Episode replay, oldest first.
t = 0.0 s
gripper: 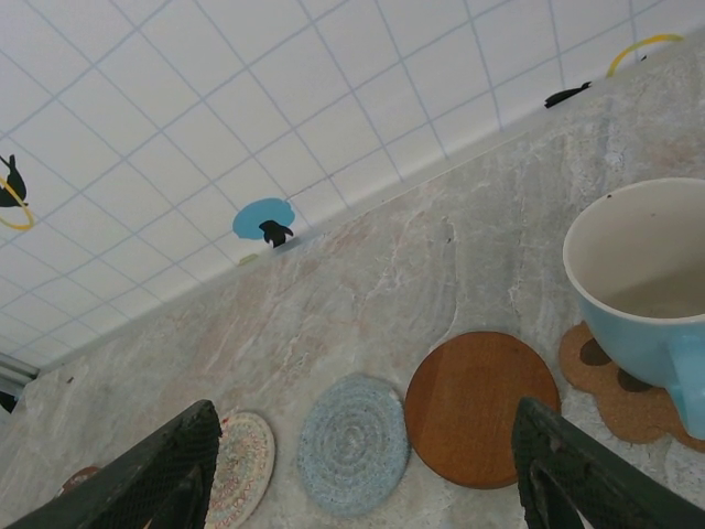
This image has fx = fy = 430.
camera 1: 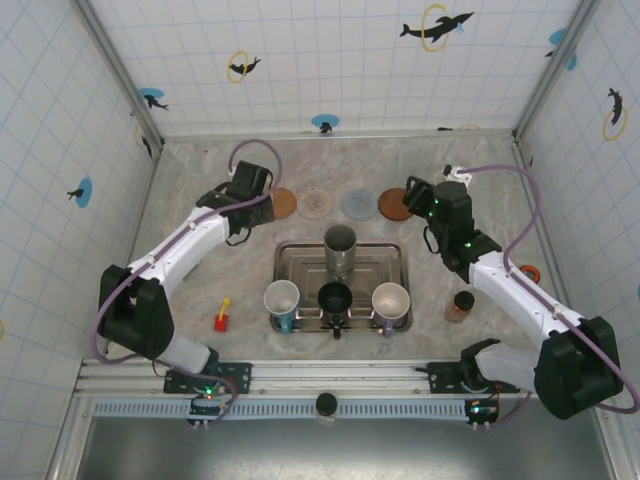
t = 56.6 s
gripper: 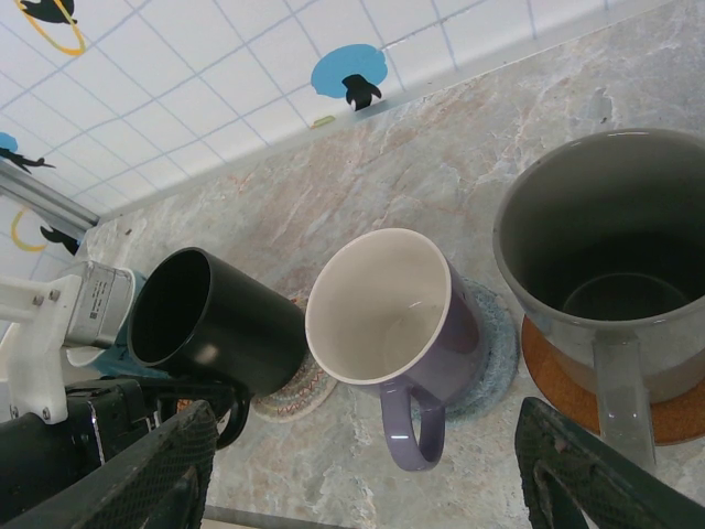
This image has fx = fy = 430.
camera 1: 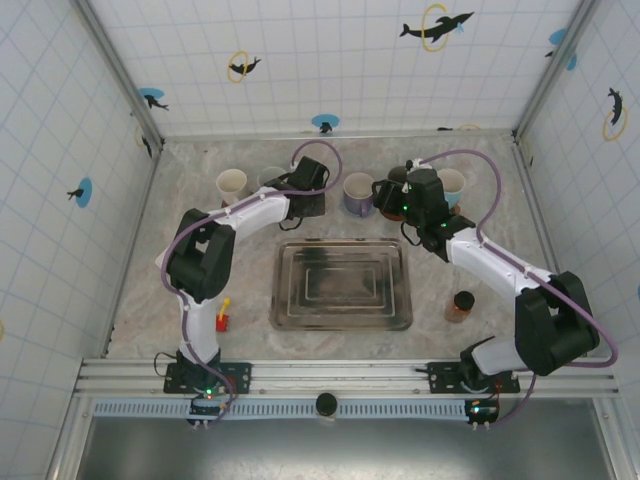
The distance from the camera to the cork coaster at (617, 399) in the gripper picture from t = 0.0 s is 26.1 cm.
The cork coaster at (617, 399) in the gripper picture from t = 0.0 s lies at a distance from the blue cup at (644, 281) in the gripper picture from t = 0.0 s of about 7.4 cm.
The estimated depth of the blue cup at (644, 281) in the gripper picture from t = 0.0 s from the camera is 26.0 cm.
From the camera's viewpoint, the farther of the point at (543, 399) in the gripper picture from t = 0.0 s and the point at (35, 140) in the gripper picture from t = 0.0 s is the point at (35, 140) in the gripper picture from t = 0.0 s.
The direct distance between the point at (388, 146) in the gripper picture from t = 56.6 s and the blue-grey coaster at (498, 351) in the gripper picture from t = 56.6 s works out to 23.7 cm.
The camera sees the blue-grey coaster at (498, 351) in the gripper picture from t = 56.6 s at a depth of 26.5 cm.
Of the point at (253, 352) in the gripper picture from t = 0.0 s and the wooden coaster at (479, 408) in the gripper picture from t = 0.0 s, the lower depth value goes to the wooden coaster at (479, 408) in the gripper picture from t = 0.0 s.
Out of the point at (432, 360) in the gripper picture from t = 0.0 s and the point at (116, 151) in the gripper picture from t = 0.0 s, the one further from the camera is the point at (116, 151) in the gripper picture from t = 0.0 s.
